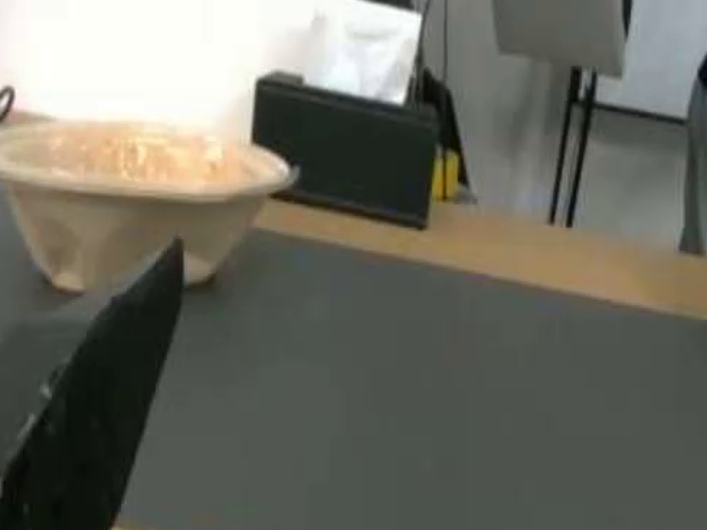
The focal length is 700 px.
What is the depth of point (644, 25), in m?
2.75
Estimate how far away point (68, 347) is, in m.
0.10
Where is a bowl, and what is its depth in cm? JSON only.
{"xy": [102, 193], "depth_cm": 40.3}
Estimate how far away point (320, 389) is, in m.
0.41
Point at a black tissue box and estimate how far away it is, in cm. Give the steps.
Position in the image: (362, 153)
Edge pixels: (254, 129), (433, 167)
Span in pixels = √((433 − 254)² + (167 − 129)²) = 183 px
Physical span ≈ 19.1 cm
Depth = focal length × physical span / span in pixels = 700 × 19.1 / 183 = 73.1 cm
